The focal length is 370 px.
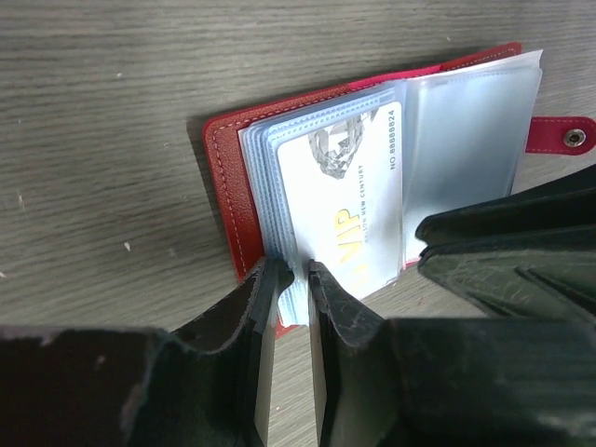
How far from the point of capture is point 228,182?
12.7 centimetres

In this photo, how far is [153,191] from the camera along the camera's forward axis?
4.72 inches

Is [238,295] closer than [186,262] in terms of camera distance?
Yes

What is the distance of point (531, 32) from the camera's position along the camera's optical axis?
191 millimetres

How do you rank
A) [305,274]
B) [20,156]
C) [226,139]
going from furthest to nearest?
[305,274], [226,139], [20,156]

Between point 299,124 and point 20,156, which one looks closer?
point 20,156

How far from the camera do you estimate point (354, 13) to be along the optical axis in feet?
0.442

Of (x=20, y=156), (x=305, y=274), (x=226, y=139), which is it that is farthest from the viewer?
(x=305, y=274)

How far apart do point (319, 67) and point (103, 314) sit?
0.117 metres

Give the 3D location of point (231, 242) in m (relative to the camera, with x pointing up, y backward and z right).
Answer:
(-0.006, -0.137, -0.025)

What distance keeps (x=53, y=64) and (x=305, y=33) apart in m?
0.079

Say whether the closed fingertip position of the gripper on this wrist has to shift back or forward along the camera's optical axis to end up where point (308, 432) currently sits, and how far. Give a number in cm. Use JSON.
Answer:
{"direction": "forward", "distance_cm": 6.8}

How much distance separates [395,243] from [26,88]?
0.484 ft

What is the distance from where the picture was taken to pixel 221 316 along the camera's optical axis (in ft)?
0.285

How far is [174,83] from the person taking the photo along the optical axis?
4.40 inches

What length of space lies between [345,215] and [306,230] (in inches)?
0.74

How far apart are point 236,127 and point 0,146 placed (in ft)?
0.212

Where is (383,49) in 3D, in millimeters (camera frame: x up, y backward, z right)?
(71, -147, 34)

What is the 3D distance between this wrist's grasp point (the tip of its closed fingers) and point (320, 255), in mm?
14

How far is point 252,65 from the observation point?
122 millimetres

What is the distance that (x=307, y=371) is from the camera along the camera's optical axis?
19.6 cm

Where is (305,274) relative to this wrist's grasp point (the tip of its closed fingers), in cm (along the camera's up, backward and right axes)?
(-0.2, 0.0, 0.6)

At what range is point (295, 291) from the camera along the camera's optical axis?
0.153 metres

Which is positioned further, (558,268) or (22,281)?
(558,268)

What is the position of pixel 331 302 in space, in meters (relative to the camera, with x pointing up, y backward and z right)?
(-0.020, -0.097, 0.009)

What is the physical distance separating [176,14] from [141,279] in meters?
0.086

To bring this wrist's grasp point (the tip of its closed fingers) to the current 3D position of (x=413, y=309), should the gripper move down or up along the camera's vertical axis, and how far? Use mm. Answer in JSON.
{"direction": "down", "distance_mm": 34}
